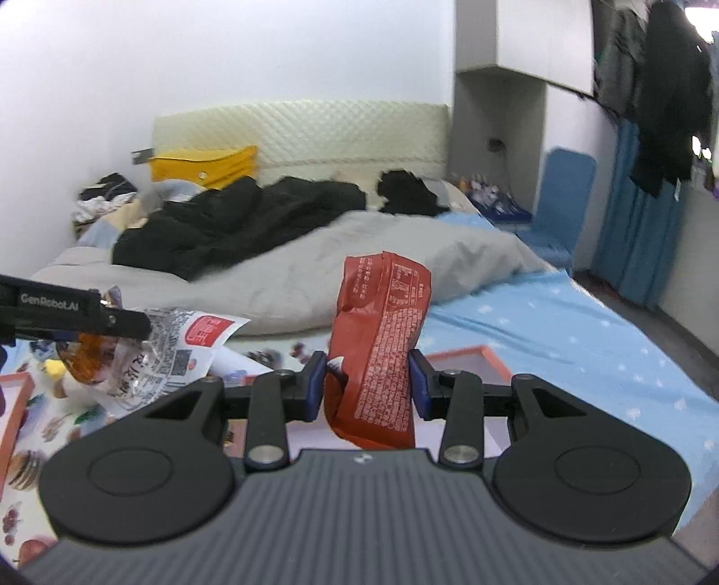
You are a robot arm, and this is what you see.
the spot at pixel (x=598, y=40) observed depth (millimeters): 1291
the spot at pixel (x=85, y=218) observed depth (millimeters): 1351
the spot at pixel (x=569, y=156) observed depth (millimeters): 1423
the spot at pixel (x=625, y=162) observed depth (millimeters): 1627
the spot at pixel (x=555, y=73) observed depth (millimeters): 1357
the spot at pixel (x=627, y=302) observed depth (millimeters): 1797
